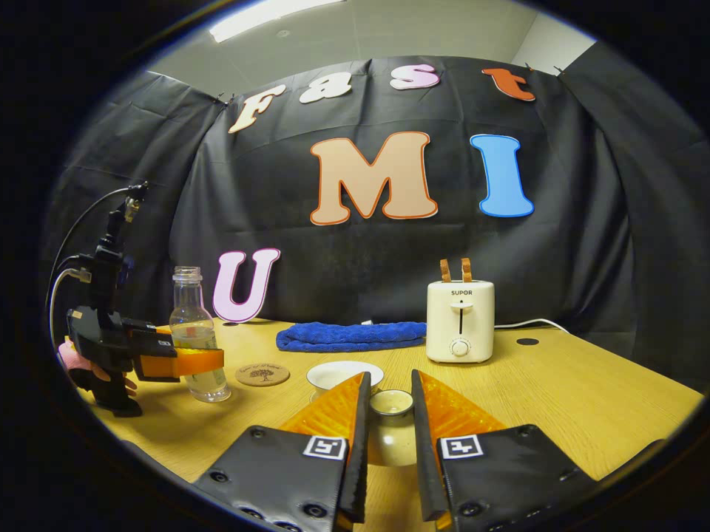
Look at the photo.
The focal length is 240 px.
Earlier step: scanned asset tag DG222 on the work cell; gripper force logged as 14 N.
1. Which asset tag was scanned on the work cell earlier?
The asset tag scanned earlier was DG222.
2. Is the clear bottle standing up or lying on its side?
Standing upright
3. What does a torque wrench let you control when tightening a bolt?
How much torque is applied
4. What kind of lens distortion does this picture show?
Strong fisheye distortion
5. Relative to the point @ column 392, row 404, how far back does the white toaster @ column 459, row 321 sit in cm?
Close to 26.6 centimetres.
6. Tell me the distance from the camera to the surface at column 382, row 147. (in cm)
It's 70.1 centimetres away.
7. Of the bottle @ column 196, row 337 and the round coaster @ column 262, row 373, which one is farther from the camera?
That's the round coaster.
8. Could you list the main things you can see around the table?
There is a toaster, a blue towel, a clear bottle, a round wooden coaster, a white dish, a cup, two grippers and some large colorful letters.
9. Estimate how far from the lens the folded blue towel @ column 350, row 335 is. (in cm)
The depth is 53.3 centimetres.
